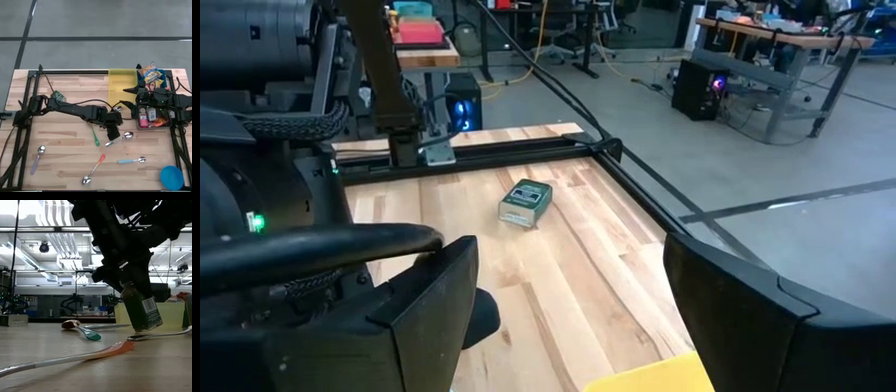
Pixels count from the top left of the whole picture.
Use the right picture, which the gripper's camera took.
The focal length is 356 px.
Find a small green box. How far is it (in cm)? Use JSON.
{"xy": [525, 204], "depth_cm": 53.3}
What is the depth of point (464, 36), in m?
4.579
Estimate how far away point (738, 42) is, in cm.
333.1
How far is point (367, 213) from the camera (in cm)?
54.5
